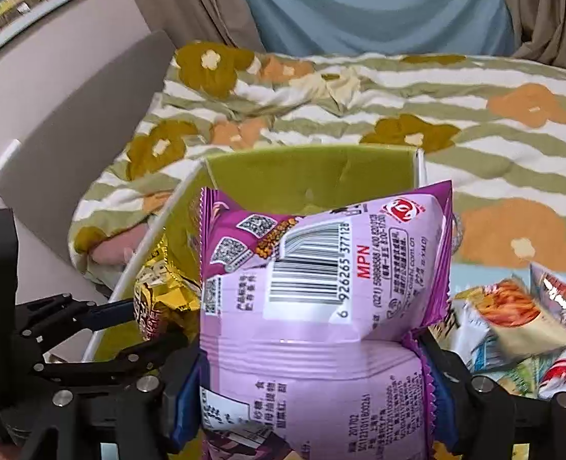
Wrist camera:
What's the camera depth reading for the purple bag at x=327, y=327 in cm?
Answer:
7.4
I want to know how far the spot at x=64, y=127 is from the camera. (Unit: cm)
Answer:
93.0
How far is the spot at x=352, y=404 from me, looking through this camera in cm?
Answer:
6.7
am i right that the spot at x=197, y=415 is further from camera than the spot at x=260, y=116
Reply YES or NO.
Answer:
NO
